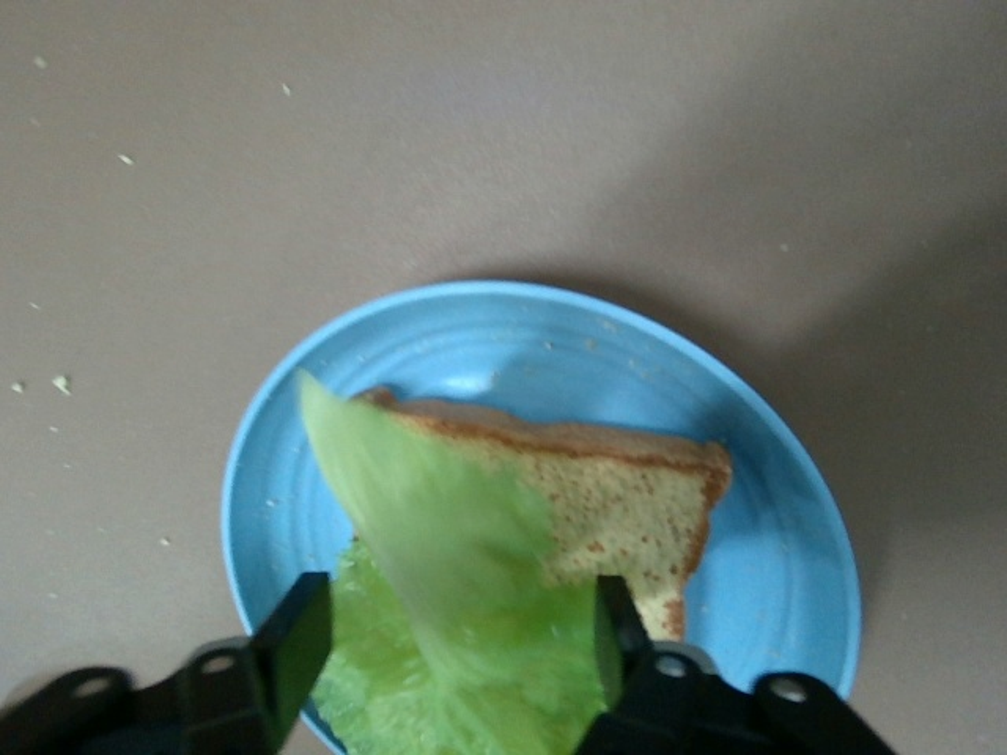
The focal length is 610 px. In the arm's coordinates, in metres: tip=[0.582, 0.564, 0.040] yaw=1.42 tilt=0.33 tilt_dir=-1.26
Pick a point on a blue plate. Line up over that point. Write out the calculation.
Blue plate: pixel (546, 354)
Where the gripper would land: (467, 601)
Offset right in the image ~ 0.015 m
Offset up in the image ~ 0.062 m
Image right, in the arm's axes = (cos(yaw), sin(yaw)) = (cos(1.42), sin(1.42)) = (0.150, 0.989)
Image up, in the arm's axes = (-sin(yaw), cos(yaw)) = (-0.989, 0.150)
Move = offset right * image right + offset up * image up = 0.015 * (0.150, 0.989) + 0.062 * (-0.989, 0.150) = (-0.059, 0.024) m
Target = tip + move = (0.582, 0.564) + (-0.059, 0.024) = (0.523, 0.588) m
Distance to move = sqrt((-0.059)**2 + 0.024**2) = 0.064 m
Lined up before moving (within 0.02 m)? 0.064 >= 0.02, so no
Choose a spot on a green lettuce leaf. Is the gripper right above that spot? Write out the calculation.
Green lettuce leaf: pixel (463, 656)
Where the gripper would land: (467, 601)
Offset right in the image ~ 0.002 m
Offset up in the image ~ -0.011 m
Image right, in the arm's axes = (cos(yaw), sin(yaw)) = (cos(1.42), sin(1.42)) = (0.150, 0.989)
Image up, in the arm's axes = (-sin(yaw), cos(yaw)) = (-0.989, 0.150)
Move = offset right * image right + offset up * image up = 0.002 * (0.150, 0.989) + (-0.011) * (-0.989, 0.150) = (0.011, 0.000) m
Target = tip + move = (0.582, 0.564) + (0.011, 0.000) = (0.593, 0.564) m
Distance to move = sqrt(0.011**2 + 0.000**2) = 0.011 m
Lined up (within 0.02 m)? 0.011 < 0.02, so yes
